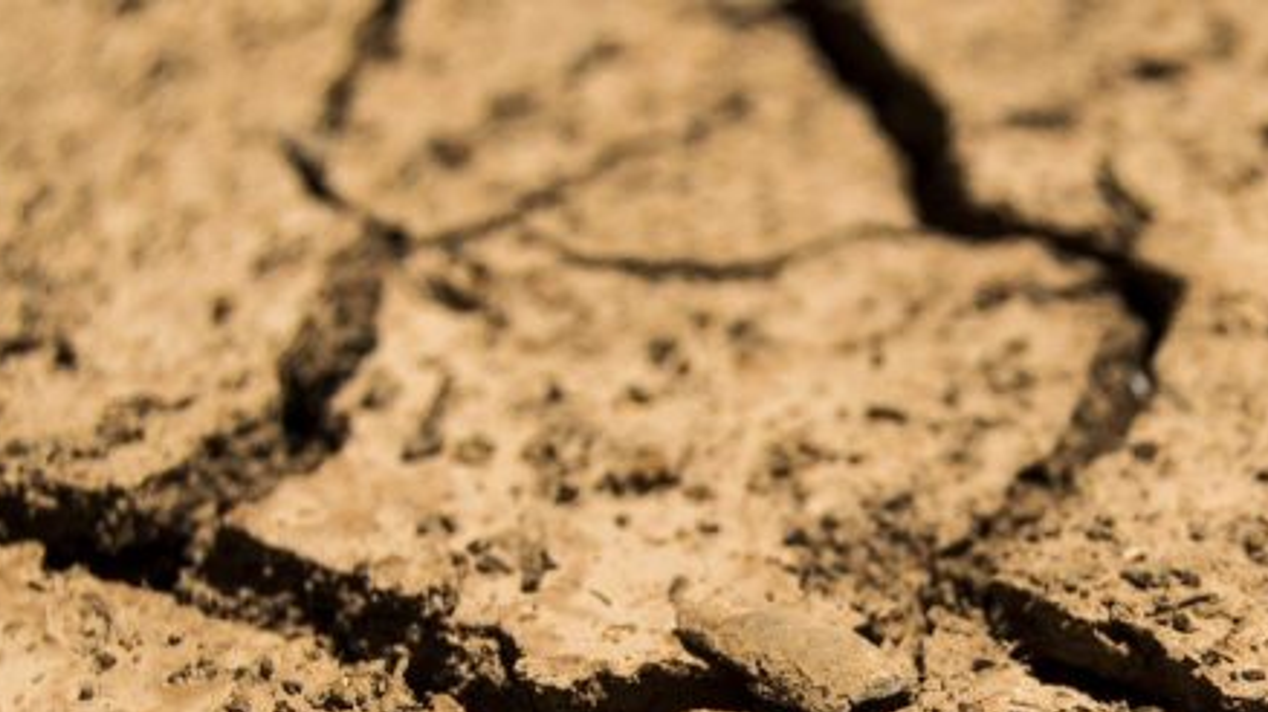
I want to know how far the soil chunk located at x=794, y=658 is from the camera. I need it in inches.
9.1 in
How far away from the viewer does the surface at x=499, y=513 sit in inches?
9.8 in
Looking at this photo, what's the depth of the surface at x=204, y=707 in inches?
9.3 in
